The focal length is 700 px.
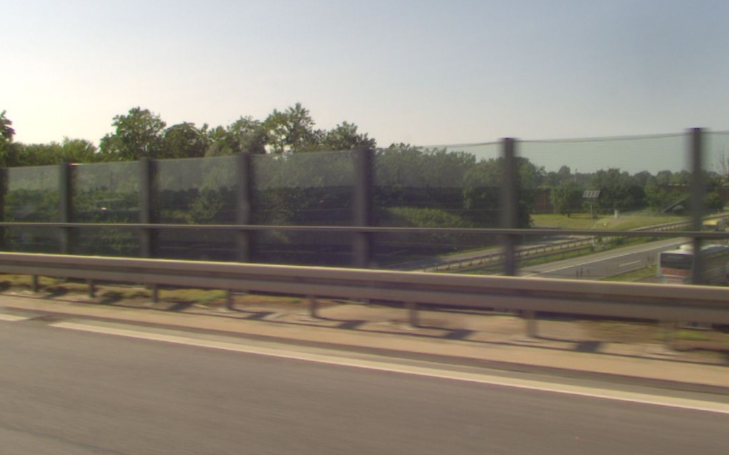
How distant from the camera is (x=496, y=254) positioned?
8497 millimetres

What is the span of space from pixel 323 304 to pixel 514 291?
306 centimetres

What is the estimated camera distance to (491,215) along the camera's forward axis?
8520 millimetres

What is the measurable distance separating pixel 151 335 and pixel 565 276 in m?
4.82

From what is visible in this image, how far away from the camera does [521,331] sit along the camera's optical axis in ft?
25.1

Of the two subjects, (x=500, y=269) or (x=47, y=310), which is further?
(x=47, y=310)

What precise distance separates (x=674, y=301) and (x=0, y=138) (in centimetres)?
7387

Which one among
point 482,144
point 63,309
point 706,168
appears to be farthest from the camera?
point 63,309

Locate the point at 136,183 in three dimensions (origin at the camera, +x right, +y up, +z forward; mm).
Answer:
(-3784, 705, 11602)

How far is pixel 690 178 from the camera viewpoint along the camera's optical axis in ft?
24.3

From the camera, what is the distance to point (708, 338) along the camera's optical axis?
695 centimetres

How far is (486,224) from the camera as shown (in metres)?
8.70

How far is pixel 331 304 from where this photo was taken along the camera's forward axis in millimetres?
9345

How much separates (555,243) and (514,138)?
1272 millimetres

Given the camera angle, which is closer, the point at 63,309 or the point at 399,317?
the point at 399,317

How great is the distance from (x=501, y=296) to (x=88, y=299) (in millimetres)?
6436

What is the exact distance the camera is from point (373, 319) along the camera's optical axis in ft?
28.1

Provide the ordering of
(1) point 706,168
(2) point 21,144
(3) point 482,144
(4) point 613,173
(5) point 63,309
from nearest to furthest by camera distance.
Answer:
1. (1) point 706,168
2. (4) point 613,173
3. (3) point 482,144
4. (5) point 63,309
5. (2) point 21,144

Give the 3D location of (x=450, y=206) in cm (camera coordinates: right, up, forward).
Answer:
(108, 26, 883)

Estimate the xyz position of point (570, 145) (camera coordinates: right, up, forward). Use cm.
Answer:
(235, 92, 810)

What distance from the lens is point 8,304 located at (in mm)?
10303

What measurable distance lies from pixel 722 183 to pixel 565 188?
1.59 metres

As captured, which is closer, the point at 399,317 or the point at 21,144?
the point at 399,317
